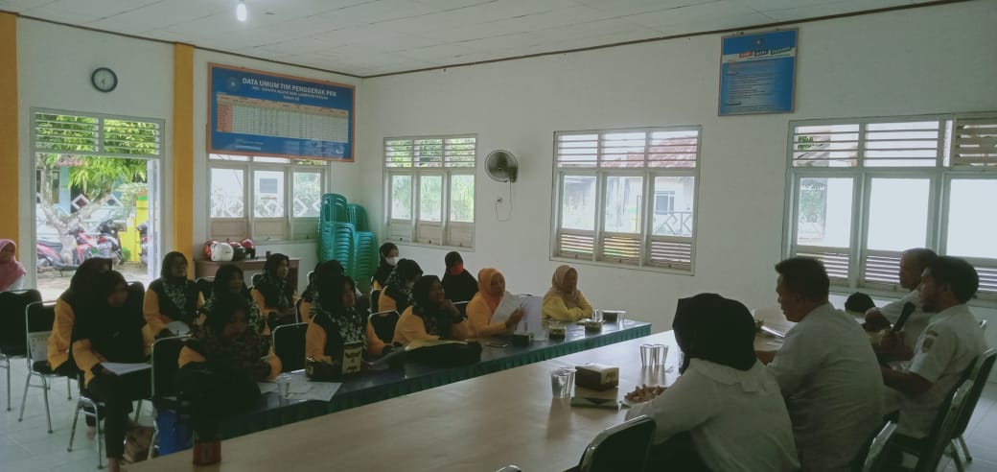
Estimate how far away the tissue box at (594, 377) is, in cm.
327.7
